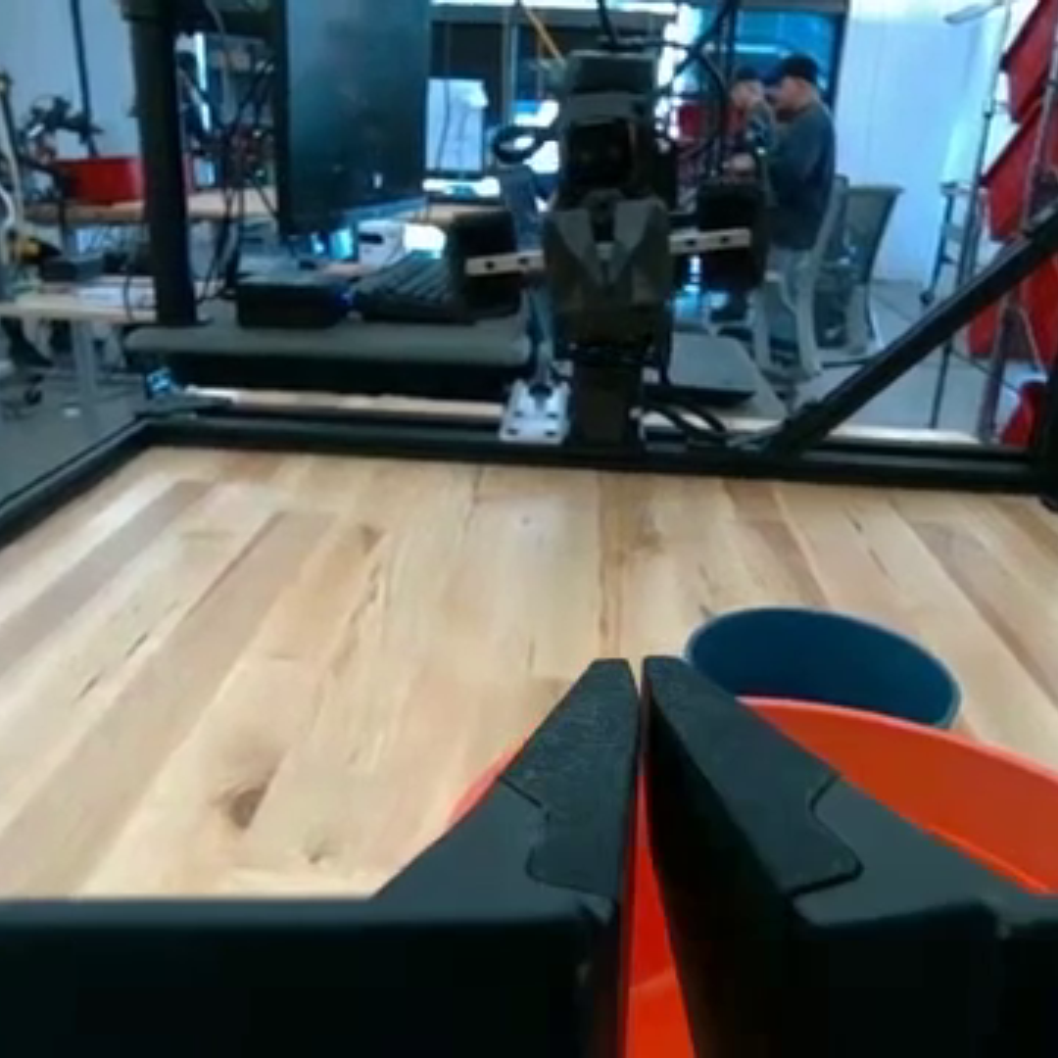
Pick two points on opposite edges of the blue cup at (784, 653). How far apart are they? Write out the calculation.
Real span ≈ 7.7 cm
Edges: (690, 638), (954, 681)
Span in pixels = √((954 − 690)² + (681 − 638)²) = 267 px
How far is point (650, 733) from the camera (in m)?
0.090
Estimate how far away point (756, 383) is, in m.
1.247
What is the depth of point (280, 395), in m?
0.896
